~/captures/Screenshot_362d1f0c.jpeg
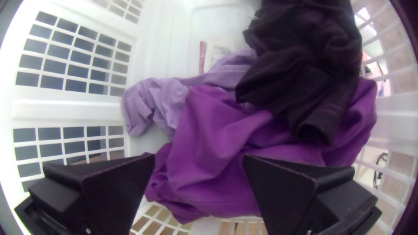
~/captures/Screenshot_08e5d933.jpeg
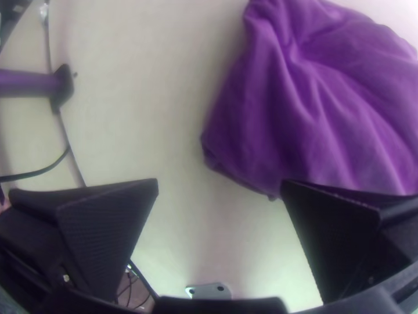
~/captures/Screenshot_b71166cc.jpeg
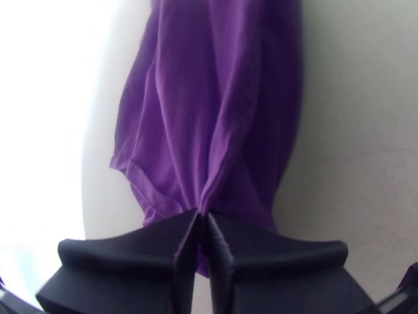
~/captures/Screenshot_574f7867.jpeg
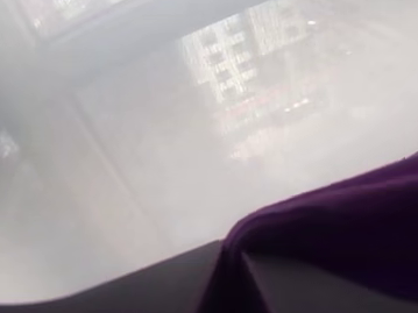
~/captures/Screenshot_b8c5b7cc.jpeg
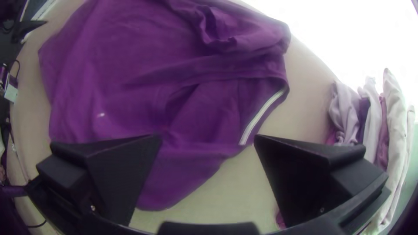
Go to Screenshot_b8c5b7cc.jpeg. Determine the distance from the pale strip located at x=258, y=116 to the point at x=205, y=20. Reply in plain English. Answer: The distance is about 0.195 meters.
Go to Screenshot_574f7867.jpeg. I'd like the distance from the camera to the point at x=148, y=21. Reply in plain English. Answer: 0.358 meters or so.
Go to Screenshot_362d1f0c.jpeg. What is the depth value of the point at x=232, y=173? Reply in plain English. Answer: It's about 0.127 meters away.
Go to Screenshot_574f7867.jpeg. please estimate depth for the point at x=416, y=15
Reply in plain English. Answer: About 0.422 meters.
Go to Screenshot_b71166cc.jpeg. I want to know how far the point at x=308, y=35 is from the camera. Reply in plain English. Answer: Around 0.127 meters.
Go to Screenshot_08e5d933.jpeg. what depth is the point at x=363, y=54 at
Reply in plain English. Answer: 0.086 meters from the camera.
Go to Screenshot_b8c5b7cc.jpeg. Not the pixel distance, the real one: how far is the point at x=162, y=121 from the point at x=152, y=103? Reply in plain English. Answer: They're about 0.028 meters apart.
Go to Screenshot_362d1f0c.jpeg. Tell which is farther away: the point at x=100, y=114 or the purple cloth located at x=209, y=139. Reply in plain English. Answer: The point at x=100, y=114 is deeper.
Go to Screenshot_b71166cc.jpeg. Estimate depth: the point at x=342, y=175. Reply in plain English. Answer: 0.115 meters, roughly.
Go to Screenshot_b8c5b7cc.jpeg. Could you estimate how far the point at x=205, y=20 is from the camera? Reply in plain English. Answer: I'd say 0.252 meters.
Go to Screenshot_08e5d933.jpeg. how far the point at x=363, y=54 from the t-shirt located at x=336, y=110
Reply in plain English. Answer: About 0.049 meters, straight-line.
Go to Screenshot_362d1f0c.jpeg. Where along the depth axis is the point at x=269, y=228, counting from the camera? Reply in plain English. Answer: Looks like 0.067 meters.
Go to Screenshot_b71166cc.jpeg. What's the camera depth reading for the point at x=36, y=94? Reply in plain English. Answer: That's 0.380 meters.
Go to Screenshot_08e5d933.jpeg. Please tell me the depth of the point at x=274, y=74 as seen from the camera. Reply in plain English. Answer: The point at x=274, y=74 sits about 0.094 meters away.
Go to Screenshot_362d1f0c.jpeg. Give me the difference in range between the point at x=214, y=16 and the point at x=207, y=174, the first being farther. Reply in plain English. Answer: Roughly 0.107 meters.
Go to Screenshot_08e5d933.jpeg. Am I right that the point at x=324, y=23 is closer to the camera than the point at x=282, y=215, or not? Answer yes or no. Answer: Yes
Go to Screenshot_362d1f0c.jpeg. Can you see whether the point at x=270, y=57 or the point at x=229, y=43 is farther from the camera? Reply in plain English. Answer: Looks like the point at x=229, y=43.
